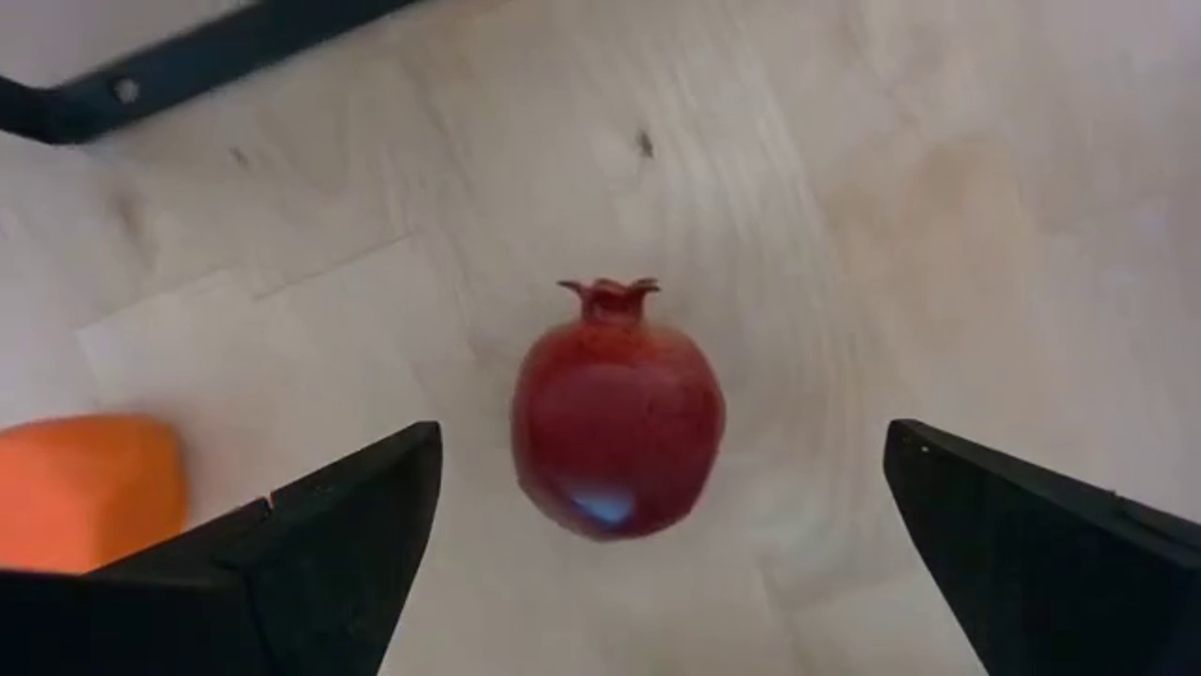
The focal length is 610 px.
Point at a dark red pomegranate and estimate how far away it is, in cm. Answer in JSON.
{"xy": [618, 410], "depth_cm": 11.3}
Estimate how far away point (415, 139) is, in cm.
15.0
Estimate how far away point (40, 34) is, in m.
0.149
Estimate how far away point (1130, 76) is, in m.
0.146
